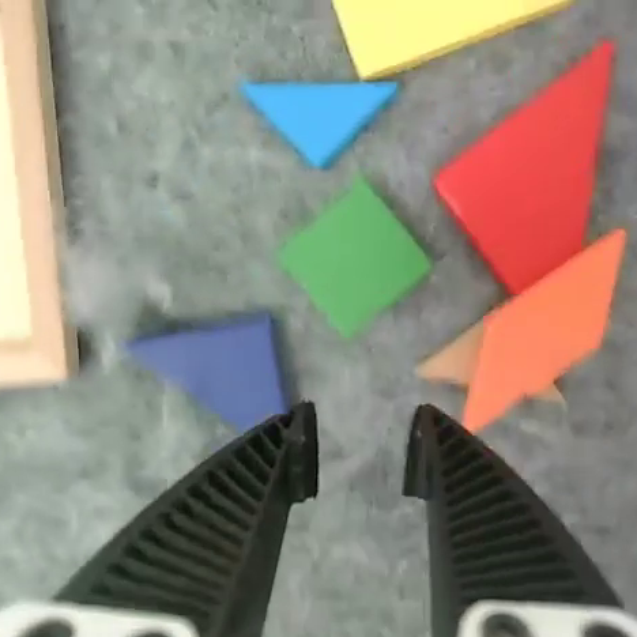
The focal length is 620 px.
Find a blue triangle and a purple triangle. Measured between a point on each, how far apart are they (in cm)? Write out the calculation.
Blue triangle: pixel (320, 112), depth: about 18.5 cm
Purple triangle: pixel (223, 361), depth: about 19.6 cm
Difference in the image plane: about 8.1 cm
Depth difference = 19.6 - 18.5 = 1.1 cm
Distance = sqrt(difference in the image plane^2 + depth difference^2) = sqrt(8.1^2 + 1.1^2) = 8.2 cm
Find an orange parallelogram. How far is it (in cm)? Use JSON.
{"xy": [543, 327], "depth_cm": 18.6}
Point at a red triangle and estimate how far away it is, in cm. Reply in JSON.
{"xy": [530, 172], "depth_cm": 19.0}
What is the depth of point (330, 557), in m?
0.207
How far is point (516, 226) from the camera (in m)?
0.192
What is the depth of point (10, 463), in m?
0.206
